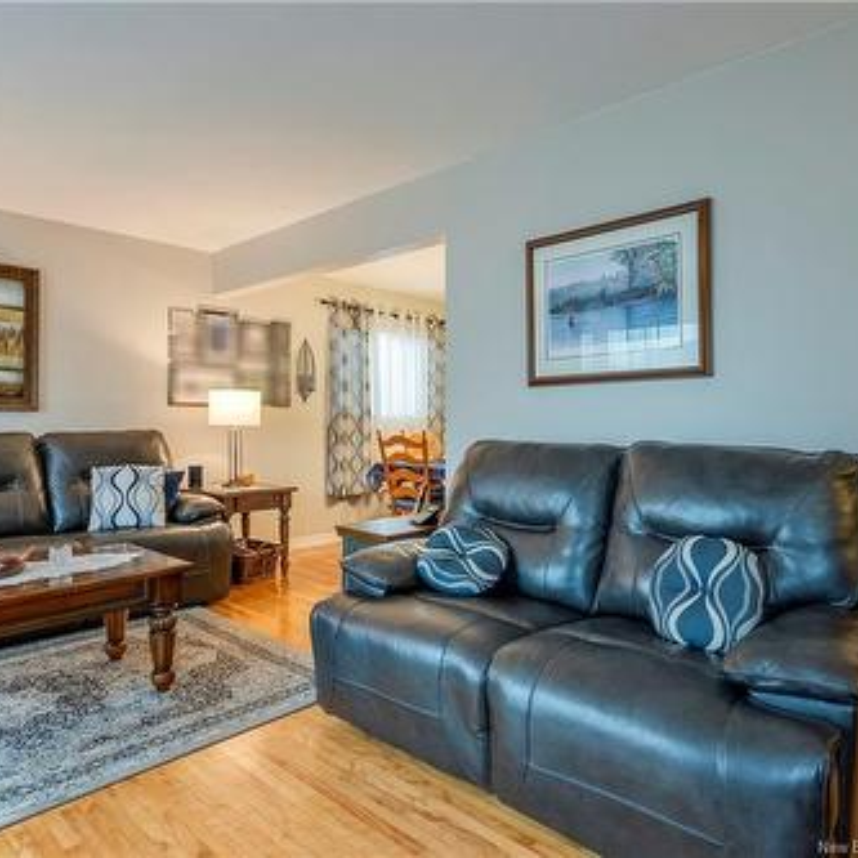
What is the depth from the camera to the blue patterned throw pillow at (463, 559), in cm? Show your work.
Edge pixels: (416, 559), (510, 559)
Actual size across the view ≈ 33.3 cm
Apparent size = 510 - 416 = 94 px
Focal length ≈ 640 px
Depth = focal length * actual size / apparent size = 640 * 33.3 / 94 = 226.7 cm
